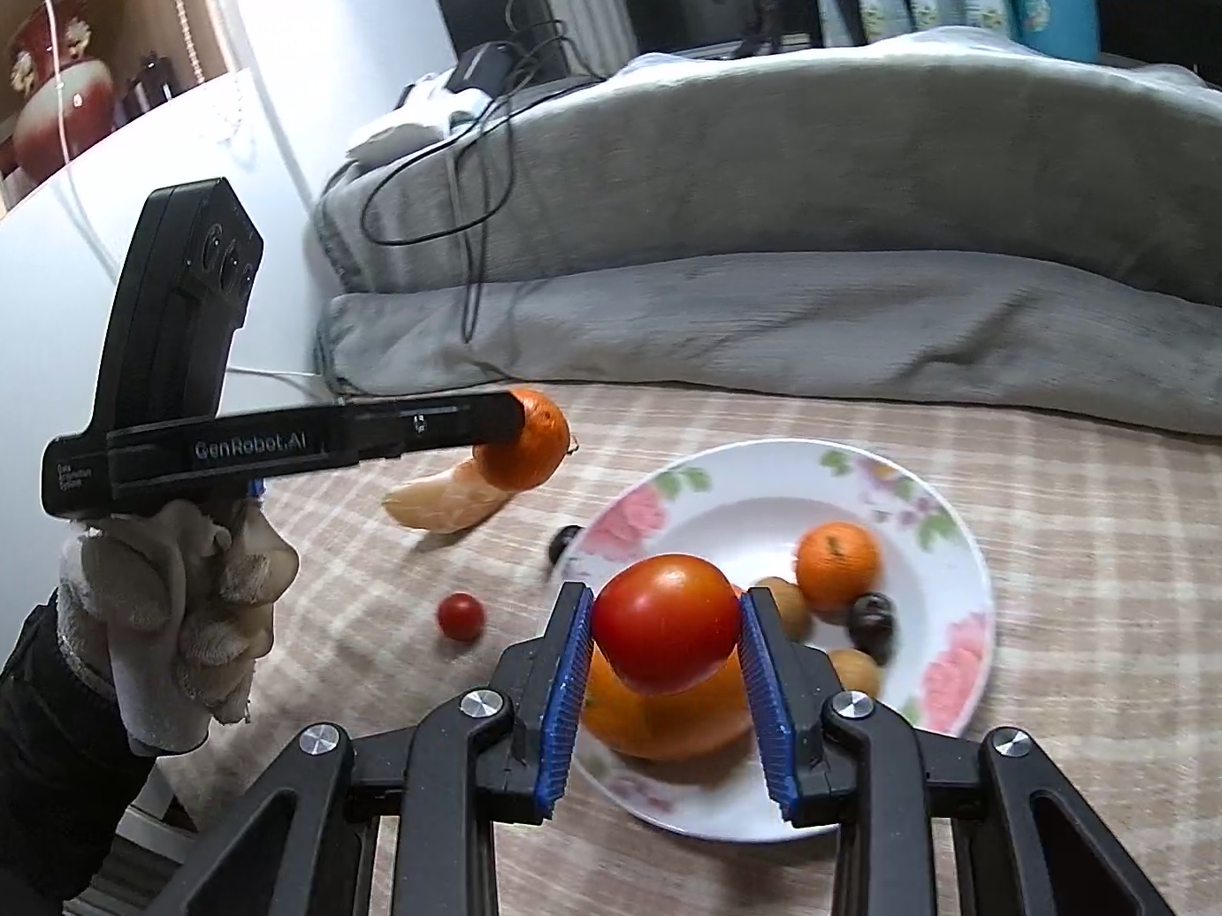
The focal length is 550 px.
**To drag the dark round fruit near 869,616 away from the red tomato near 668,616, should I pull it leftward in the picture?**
no

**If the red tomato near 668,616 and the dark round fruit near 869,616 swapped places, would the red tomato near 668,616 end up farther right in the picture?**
yes

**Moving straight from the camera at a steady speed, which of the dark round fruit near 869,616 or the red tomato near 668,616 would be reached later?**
the dark round fruit

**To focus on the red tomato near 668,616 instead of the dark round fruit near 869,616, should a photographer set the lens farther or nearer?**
nearer

